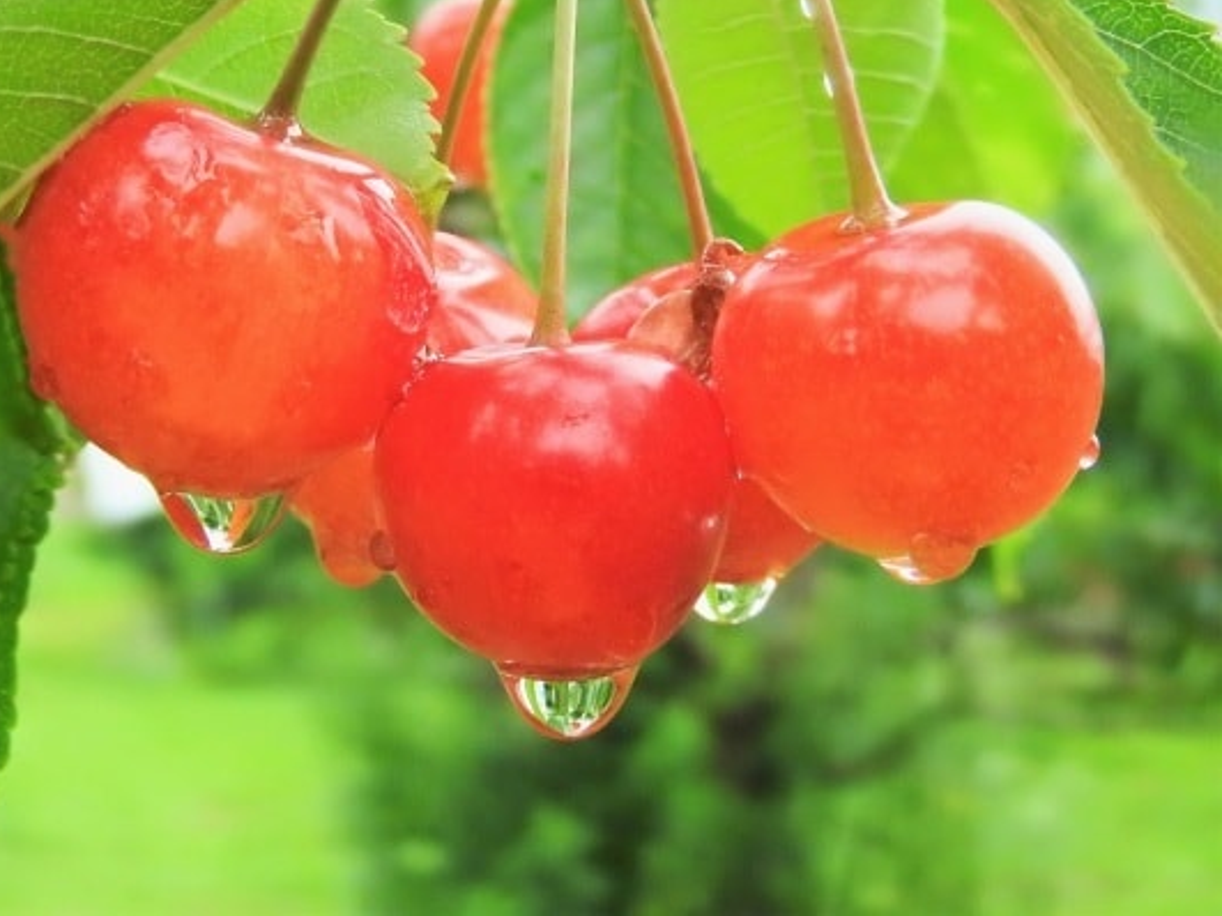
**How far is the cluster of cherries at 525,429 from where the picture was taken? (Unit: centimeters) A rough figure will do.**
17cm

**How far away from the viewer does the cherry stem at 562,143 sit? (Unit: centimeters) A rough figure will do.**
19cm

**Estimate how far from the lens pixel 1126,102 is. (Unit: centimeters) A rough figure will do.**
17cm

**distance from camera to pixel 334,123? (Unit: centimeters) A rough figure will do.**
18cm

